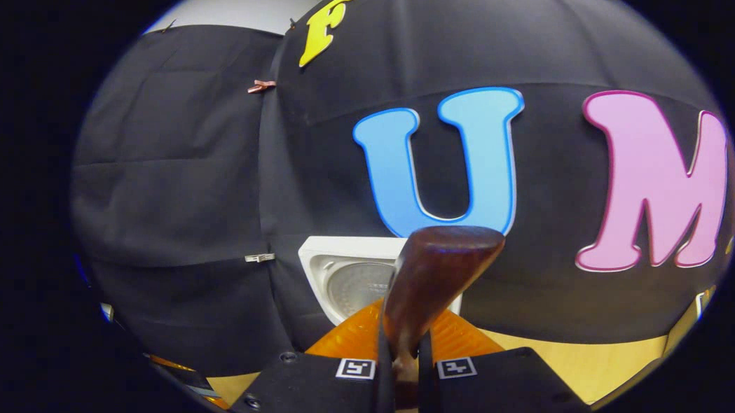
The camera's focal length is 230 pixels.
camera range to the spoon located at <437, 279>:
6.4 cm
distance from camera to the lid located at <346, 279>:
31.3 cm
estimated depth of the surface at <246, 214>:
68.9 cm
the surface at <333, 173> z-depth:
55.4 cm
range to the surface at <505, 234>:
31.5 cm
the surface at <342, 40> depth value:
41.2 cm
